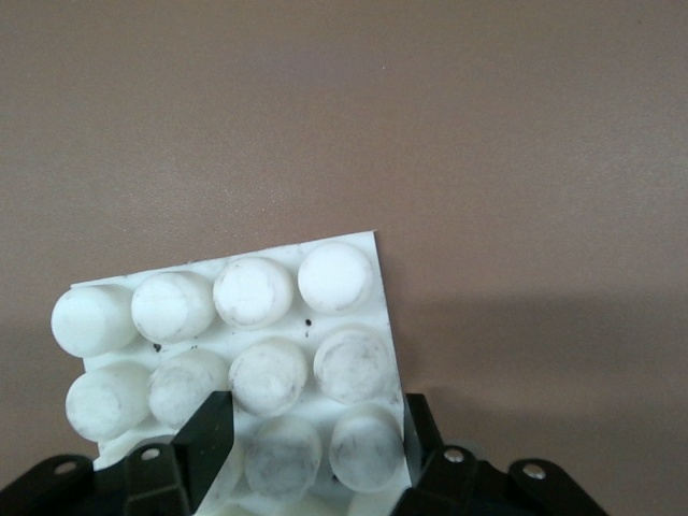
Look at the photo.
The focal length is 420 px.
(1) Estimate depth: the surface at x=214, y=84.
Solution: About 171 millimetres
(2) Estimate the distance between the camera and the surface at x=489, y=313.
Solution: About 163 millimetres
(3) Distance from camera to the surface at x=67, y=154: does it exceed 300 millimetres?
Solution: No
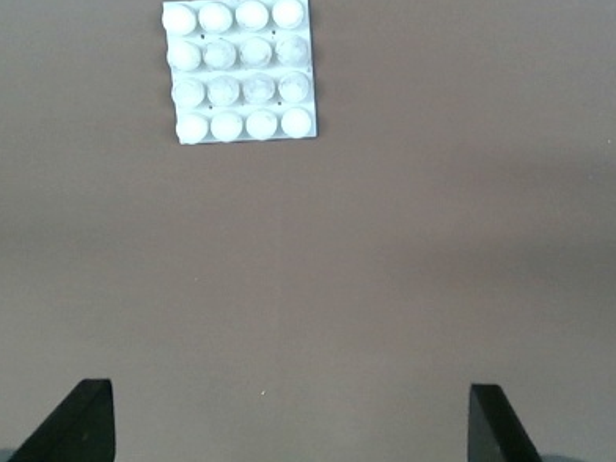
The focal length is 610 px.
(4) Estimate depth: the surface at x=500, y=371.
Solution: About 624 millimetres
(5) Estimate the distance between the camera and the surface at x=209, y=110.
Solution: About 551 millimetres
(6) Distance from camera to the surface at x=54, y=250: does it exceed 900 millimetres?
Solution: No
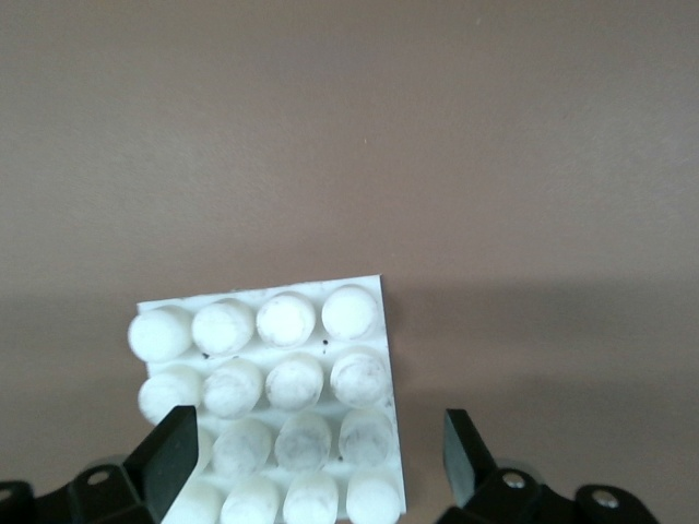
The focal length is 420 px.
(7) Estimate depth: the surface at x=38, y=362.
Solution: About 227 millimetres
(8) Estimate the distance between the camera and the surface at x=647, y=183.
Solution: About 211 millimetres
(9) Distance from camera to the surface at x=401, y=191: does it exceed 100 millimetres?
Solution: Yes
